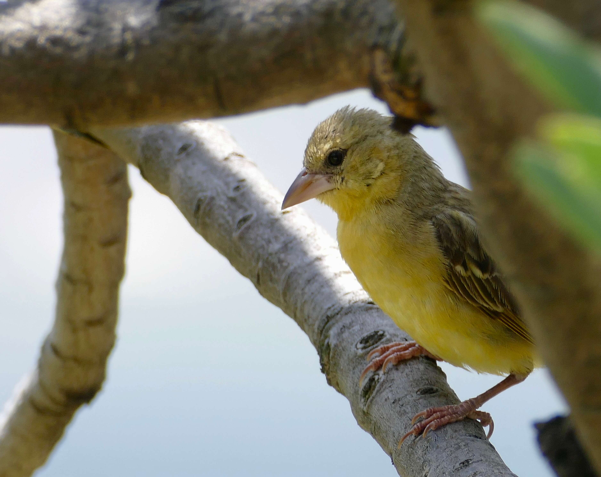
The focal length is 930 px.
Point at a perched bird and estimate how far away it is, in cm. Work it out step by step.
Pixel: (416, 255)
Edge pixels: (332, 116), (491, 433)
Size in pixels = sqrt((491 - 332)**2 + (433 - 116)**2) = 355 px
Physical size ~ 9.4 cm
Depth = focal length * physical size / size in pixels = 930 * 9.4 / 355 = 24.6 cm
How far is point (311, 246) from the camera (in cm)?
25.0
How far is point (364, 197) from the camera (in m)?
0.257
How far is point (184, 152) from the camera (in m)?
0.267
